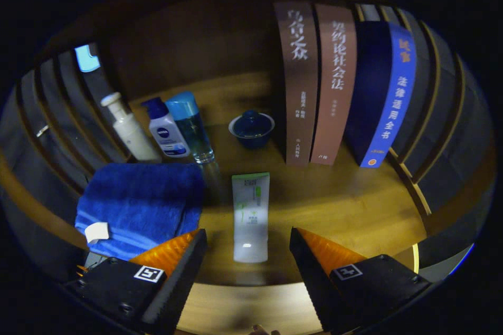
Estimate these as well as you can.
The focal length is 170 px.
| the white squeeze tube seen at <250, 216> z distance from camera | 20.5 cm |
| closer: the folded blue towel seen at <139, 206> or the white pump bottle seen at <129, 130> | the folded blue towel |
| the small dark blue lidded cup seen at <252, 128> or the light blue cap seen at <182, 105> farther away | the small dark blue lidded cup |
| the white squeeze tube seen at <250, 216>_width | 4.2 cm |
